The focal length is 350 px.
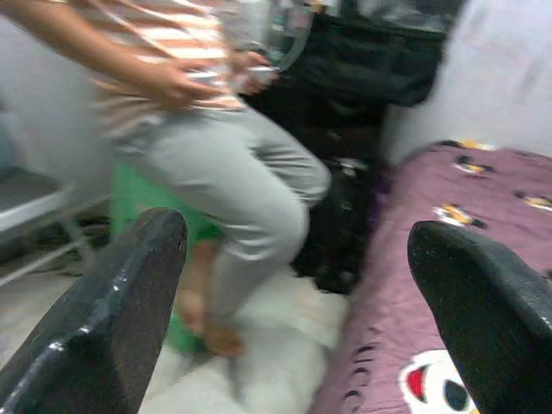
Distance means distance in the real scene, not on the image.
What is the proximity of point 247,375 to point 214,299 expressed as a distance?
29.0 cm

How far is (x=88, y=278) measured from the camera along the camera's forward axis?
65 millimetres

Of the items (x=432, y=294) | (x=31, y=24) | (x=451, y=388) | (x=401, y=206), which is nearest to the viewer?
(x=432, y=294)

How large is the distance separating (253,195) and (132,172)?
1.294ft

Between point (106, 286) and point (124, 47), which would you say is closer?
point (106, 286)

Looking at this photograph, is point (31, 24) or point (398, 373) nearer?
point (398, 373)

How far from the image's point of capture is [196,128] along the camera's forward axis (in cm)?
72.2

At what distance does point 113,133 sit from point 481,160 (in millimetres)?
1167

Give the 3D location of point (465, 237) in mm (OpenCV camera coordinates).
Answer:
(43, 7, 82)

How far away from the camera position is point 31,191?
37.50 inches

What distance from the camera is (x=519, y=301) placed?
0.200 ft

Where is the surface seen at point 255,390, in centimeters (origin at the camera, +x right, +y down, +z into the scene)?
(-6.1, 48.3, 93.4)

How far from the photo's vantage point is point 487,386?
0.07 metres

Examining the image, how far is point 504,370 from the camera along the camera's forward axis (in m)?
0.06

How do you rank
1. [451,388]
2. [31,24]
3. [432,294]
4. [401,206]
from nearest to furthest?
[432,294]
[451,388]
[31,24]
[401,206]

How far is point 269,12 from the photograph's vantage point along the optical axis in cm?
128.3

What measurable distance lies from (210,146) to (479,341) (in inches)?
26.21

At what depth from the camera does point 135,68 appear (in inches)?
26.07

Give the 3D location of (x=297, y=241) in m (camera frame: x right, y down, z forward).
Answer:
(0.036, 0.067, 0.697)

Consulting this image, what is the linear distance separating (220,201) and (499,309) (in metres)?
0.63

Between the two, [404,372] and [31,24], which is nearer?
[404,372]

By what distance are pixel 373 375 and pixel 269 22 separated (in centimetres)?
123.7

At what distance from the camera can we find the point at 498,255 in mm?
72
